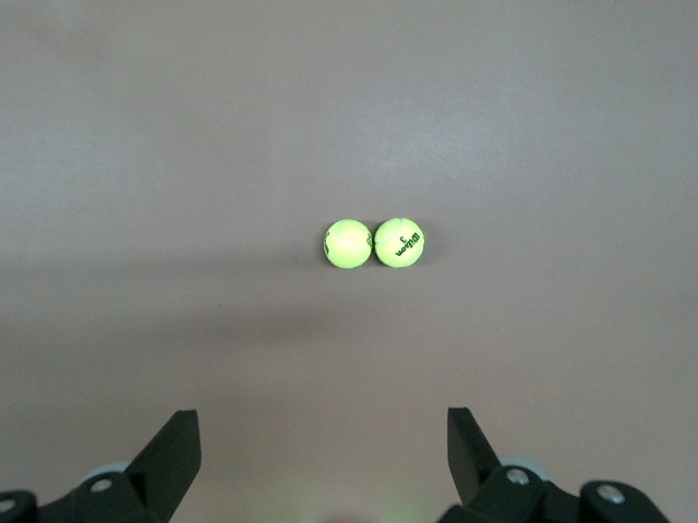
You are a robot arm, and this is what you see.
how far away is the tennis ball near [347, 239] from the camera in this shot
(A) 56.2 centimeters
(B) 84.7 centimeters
A
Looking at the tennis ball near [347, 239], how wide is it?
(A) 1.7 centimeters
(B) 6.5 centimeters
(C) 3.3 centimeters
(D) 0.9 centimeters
B
